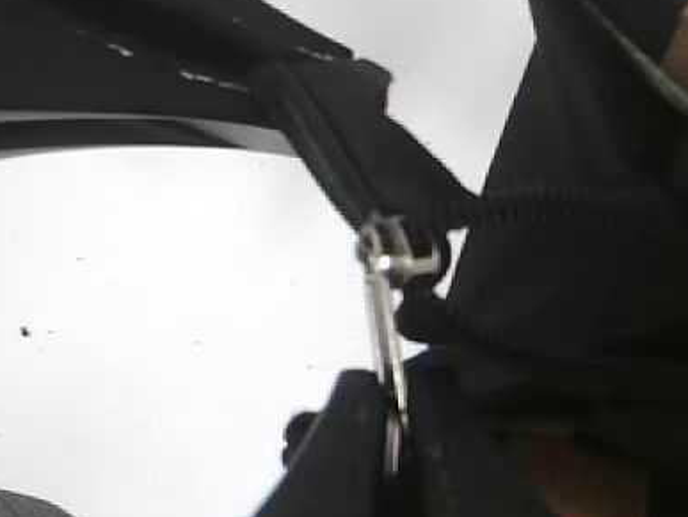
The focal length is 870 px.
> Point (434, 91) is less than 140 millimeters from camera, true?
No
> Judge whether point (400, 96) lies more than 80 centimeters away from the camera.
No
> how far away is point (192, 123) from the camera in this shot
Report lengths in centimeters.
14 centimeters
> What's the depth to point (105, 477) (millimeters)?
393 millimeters
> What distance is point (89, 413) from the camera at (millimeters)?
394 millimeters
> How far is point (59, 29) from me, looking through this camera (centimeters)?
13 centimeters
